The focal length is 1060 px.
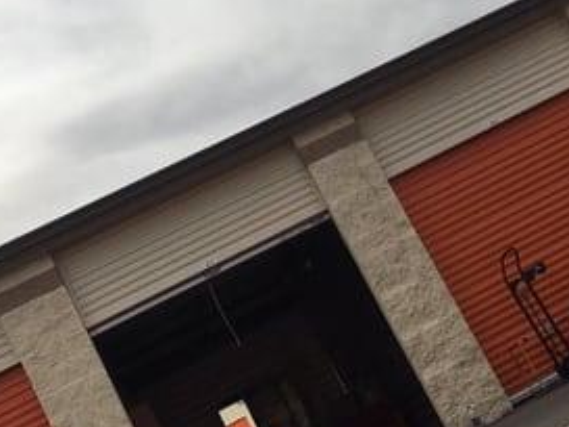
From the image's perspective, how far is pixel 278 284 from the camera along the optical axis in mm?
21663

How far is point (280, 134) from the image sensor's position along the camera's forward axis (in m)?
13.9

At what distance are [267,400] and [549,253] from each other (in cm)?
1254

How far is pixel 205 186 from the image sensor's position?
549 inches

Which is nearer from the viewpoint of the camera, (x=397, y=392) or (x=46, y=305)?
(x=46, y=305)

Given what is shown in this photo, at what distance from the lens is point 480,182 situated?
14229 mm

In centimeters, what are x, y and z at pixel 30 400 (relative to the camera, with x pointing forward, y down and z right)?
(1330, 227, -306)

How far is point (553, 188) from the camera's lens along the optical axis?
46.9 feet

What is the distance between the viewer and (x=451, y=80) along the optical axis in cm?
1445

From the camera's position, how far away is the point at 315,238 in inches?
738

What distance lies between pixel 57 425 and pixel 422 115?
6.13m

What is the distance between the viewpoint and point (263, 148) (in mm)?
13963

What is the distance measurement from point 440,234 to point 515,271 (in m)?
1.12

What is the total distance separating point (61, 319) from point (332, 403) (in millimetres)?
11856

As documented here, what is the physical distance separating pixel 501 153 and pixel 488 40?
5.26 ft

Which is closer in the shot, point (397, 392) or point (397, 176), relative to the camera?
point (397, 176)

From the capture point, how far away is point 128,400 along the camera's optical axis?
24456 mm

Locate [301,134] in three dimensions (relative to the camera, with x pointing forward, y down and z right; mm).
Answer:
(14020, -1047, 222)

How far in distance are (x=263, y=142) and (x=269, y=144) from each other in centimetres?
12

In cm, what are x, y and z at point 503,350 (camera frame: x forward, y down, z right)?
(1377, 180, 286)

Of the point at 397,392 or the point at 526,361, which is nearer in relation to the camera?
the point at 526,361
